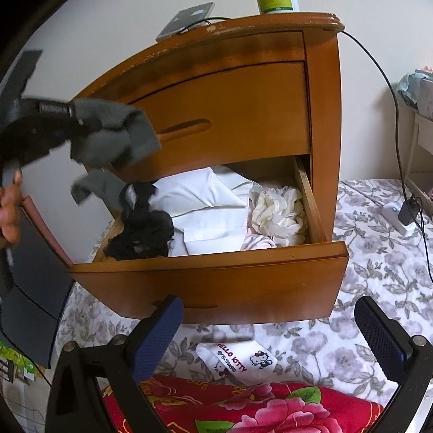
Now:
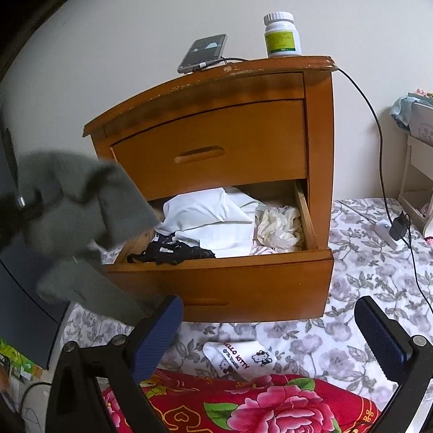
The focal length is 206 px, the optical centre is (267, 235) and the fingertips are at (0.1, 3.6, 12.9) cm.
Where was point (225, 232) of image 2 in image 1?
[214, 219]
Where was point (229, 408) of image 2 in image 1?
[224, 427]
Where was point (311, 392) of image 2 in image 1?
[316, 405]
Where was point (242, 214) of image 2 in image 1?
[233, 197]
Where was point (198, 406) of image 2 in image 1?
[190, 423]
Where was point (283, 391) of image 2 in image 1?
[284, 406]
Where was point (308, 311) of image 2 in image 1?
[316, 313]
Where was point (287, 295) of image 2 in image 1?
[293, 296]
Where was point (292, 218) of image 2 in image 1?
[293, 200]
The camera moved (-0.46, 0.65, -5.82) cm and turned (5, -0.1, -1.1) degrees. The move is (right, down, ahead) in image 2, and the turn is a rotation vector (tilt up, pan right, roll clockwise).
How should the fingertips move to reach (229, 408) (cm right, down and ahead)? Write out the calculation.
Same point in image 1: (224, 427)
Lens distortion: too large to triangulate
Depth by eye: about 19.0 cm
Right of the camera: about -4.8 cm
Down from the camera: about 22.0 cm
From the fingertips = (right, down, depth) - fingertips = (-4.8, 22.0, 19.0) - (0.1, 3.6, 12.9) = (-4.9, 18.4, 6.1) cm
If I closed now, would that point be between the fingertips? no
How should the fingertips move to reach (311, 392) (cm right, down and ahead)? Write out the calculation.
Same point in image 1: (316, 405)
Lens distortion: too large to triangulate
Depth by eye: about 22.7 cm
Right of the camera: about 6.3 cm
Down from the camera: about 22.6 cm
From the fingertips = (right, down, depth) - fingertips = (6.3, 22.6, 22.7) - (0.1, 3.6, 12.9) = (6.2, 19.0, 9.8) cm
If I closed now, would that point be between the fingertips? no
